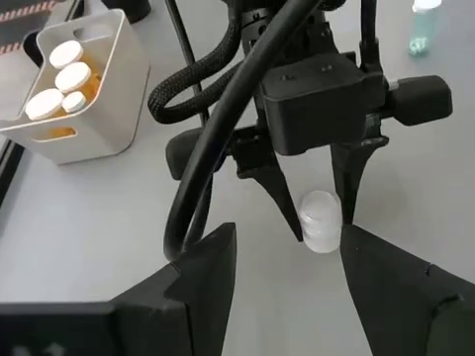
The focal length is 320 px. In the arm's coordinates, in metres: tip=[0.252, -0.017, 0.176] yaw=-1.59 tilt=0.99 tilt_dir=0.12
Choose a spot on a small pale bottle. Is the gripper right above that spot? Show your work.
Small pale bottle: pixel (320, 222)
Where the gripper would land: (321, 334)
Gap right in the image ≈ 0.009 m
Gap up in the image ≈ 0.063 m
Image right, in the arm's axes = (cos(yaw), sin(yaw)) = (cos(-1.59), sin(-1.59)) = (-0.019, -1.000)
Image up, in the arm's axes = (-sin(yaw), cos(yaw)) = (1.000, -0.019)
Move = gap right × image right + gap up × image up = 0.009 × (-0.019, -1.000) + 0.063 × (1.000, -0.019) = (0.063, -0.010) m
Target = tip + move = (0.252, -0.017) + (0.063, -0.010) = (0.315, -0.027) m
Distance to move = √(0.063² + (-0.010)²) = 0.064 m
Lined up (within 0.02 m)? 0.064 ≥ 0.02, so no
